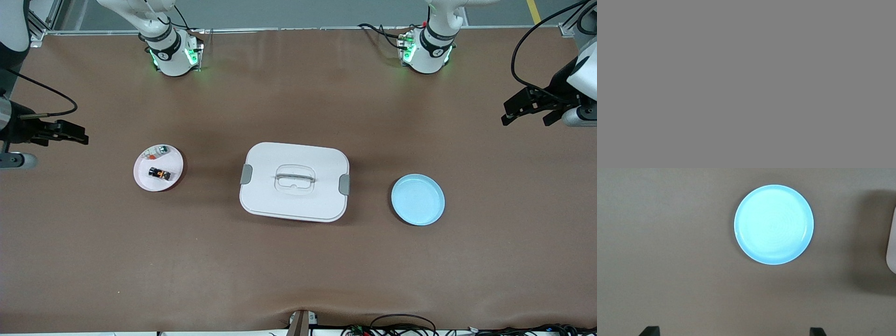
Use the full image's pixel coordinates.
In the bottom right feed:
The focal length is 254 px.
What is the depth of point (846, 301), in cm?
63.4
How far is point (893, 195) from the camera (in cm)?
60.9
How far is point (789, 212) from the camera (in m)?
0.600
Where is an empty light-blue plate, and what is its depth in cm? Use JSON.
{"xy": [773, 225], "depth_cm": 60.3}
